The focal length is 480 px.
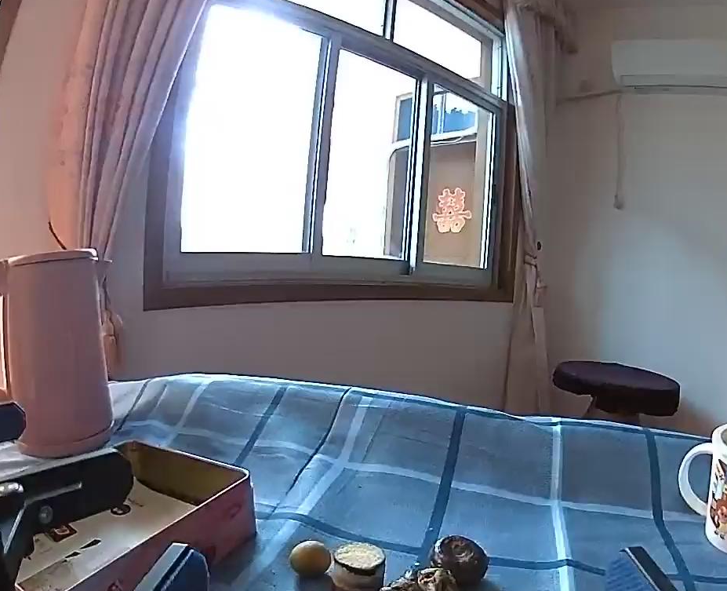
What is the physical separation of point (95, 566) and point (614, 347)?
2.548m

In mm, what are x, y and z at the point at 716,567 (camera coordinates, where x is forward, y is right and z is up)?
(261, 284, -200)

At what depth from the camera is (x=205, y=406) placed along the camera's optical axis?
0.534 m

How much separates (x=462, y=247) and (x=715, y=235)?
130.6 cm

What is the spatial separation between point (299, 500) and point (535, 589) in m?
0.204

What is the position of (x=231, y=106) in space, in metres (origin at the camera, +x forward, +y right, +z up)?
(1.461, -0.430, 0.637)

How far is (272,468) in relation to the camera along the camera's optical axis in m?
0.430

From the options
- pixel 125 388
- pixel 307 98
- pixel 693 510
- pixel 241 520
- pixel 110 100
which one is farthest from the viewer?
pixel 307 98

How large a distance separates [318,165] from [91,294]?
126.9 centimetres

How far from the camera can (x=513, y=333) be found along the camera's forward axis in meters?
2.460

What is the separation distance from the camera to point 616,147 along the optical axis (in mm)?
2312

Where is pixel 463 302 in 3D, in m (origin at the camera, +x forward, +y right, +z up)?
(2.187, 0.454, -0.027)

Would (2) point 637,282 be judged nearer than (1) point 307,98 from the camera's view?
No

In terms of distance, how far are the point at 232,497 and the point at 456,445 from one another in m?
0.234

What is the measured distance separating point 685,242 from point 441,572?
7.947 ft

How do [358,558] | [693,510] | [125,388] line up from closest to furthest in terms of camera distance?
[358,558] → [693,510] → [125,388]

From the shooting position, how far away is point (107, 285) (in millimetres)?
1142

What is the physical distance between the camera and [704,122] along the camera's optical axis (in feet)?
6.337

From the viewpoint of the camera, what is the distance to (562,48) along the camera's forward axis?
2.469 metres

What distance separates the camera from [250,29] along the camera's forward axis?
1467 mm

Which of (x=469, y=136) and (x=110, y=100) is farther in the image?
(x=469, y=136)

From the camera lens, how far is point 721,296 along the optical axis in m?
1.888

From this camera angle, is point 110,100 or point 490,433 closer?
point 490,433
